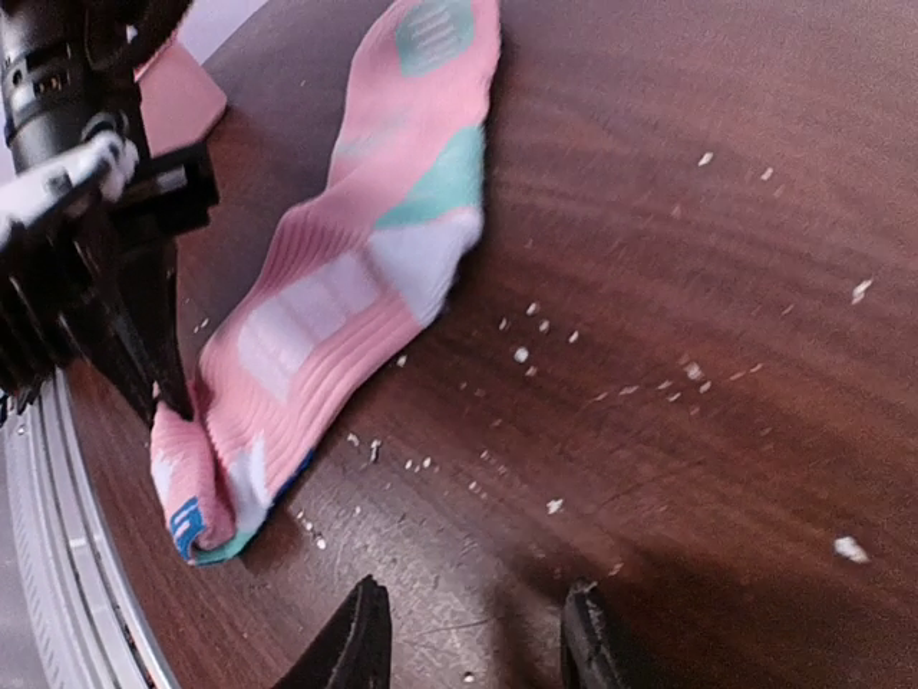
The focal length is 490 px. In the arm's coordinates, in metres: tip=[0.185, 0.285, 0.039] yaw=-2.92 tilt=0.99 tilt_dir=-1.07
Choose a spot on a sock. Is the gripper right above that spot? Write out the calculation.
Sock: at (359, 272)
Going straight down, the gripper lands at: (512, 600)
Offset right in the picture: about -0.049 m
Offset up in the picture: about 0.110 m
Picture right, in the arm's axes = (cos(yaw), sin(yaw)) = (cos(-2.92), sin(-2.92)) = (-0.976, -0.220)
Picture up, in the arm's axes = (-sin(yaw), cos(yaw)) = (0.220, -0.976)
Move = offset right * picture right + offset up * picture up = -0.049 * (-0.976, -0.220) + 0.110 * (0.220, -0.976) = (0.072, -0.097) m
Goal = tip + move = (0.185, 0.285) + (0.072, -0.097) = (0.257, 0.188) m
Distance to move = sqrt(0.072^2 + (-0.097)^2) = 0.121 m
Lined up (within 0.02 m)? 0.121 >= 0.02, so no
